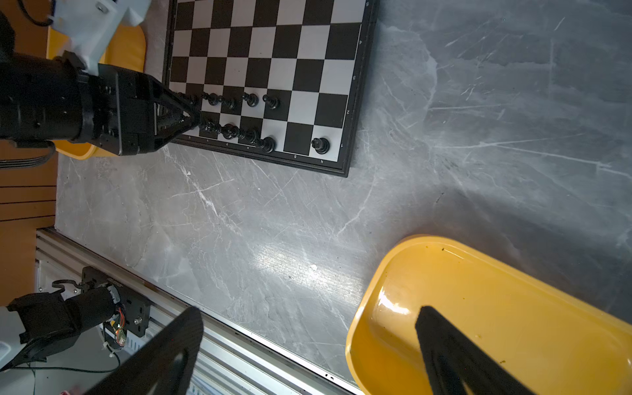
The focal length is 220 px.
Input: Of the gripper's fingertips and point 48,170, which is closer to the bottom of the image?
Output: the gripper's fingertips
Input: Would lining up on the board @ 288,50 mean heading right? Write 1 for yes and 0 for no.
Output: 0
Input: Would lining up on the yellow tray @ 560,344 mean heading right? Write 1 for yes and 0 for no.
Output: 1
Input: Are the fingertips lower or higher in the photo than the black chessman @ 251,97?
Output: lower
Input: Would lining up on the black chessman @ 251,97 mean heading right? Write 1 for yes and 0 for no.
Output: 0
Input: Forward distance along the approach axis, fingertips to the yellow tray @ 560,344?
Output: 6.2 cm
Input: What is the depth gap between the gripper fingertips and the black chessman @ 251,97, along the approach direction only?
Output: 24.4 cm
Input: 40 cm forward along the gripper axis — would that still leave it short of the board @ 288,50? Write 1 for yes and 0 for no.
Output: 0
